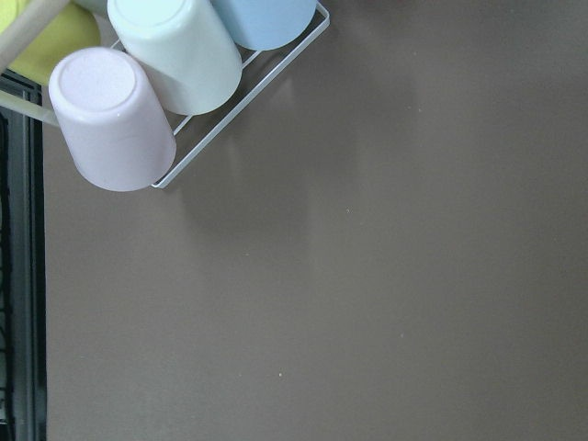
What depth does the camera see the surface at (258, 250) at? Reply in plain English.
Close to 0.419 meters.

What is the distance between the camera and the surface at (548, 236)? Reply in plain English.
Close to 0.382 meters.

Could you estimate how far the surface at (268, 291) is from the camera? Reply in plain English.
The camera is 0.417 meters from the surface at (268, 291).

